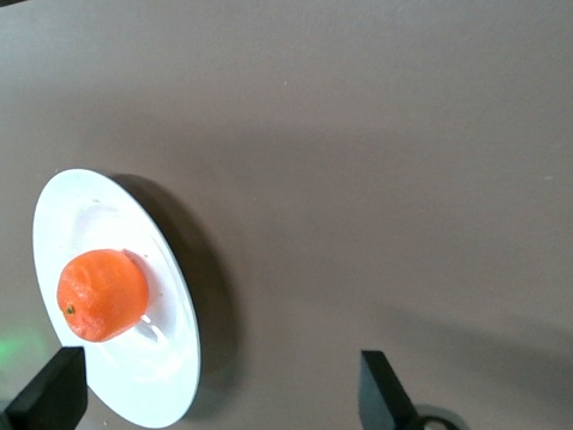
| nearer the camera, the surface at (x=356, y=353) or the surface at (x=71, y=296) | The surface at (x=356, y=353) |
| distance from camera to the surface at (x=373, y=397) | 0.13 meters |
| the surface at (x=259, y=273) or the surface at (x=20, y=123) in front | The surface at (x=259, y=273) |
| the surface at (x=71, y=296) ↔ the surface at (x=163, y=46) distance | 0.20 meters |
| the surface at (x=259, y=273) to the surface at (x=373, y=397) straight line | 0.18 meters |
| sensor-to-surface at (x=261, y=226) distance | 0.30 meters |
